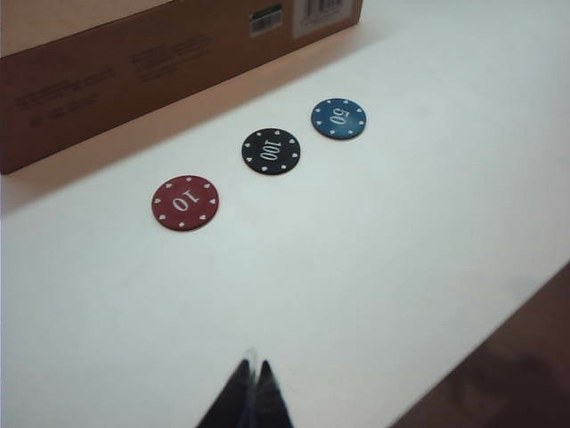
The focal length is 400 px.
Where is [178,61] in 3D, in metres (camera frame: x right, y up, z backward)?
(-0.074, 0.101, -0.265)

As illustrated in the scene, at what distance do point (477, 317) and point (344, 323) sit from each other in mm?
69

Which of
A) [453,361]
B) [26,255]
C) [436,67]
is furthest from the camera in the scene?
[436,67]

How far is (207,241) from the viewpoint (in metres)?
0.226

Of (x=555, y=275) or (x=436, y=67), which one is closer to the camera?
(x=555, y=275)

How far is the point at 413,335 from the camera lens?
0.659ft

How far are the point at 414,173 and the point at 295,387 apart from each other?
15.0 cm

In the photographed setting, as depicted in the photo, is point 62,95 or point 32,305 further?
point 62,95

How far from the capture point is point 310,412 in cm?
18.0

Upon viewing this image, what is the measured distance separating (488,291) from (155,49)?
9.39 inches

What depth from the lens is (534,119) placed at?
0.291m

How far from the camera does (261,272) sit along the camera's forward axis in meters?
0.216

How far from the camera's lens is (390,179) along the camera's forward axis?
10.05 inches

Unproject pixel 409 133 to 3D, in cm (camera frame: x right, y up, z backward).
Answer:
(8.0, 5.6, -27.8)

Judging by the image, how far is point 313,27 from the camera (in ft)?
1.046

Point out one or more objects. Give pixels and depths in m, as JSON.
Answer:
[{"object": "box", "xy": [134, 72], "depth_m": 0.252}]

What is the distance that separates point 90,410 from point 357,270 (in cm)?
14.2

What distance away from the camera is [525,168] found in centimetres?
26.4
